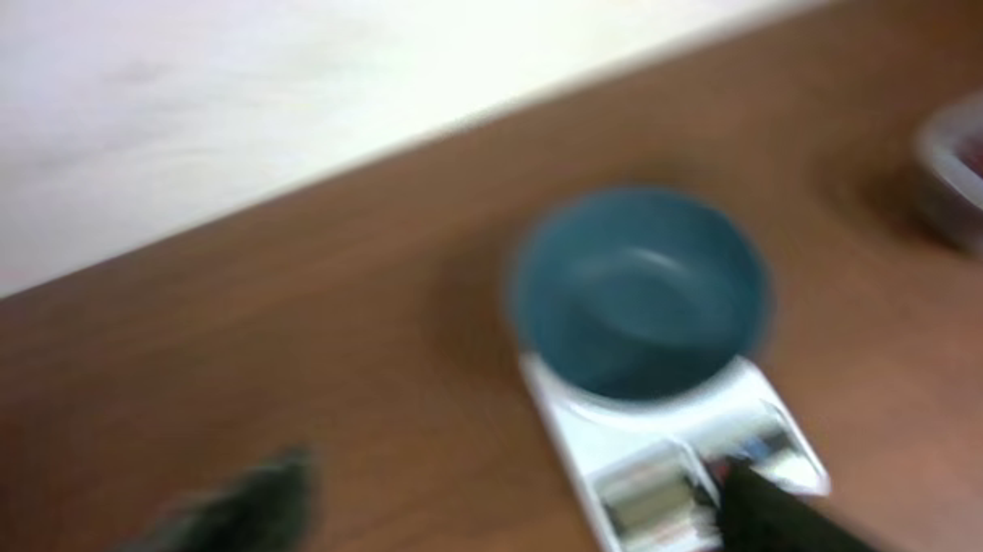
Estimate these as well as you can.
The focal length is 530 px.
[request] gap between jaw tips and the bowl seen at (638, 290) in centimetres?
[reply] 33.4 cm.
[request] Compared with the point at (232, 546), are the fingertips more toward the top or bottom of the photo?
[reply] Top.
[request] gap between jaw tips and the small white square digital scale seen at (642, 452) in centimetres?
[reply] 29.6 cm.
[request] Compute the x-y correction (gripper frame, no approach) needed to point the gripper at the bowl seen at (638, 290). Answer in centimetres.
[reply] Right: 9.4 cm and down: 10.9 cm.
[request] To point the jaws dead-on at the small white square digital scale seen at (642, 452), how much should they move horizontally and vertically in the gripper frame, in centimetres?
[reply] Right: 8.6 cm and down: 19.0 cm.
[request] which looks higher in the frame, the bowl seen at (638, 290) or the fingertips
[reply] The bowl seen at (638, 290).
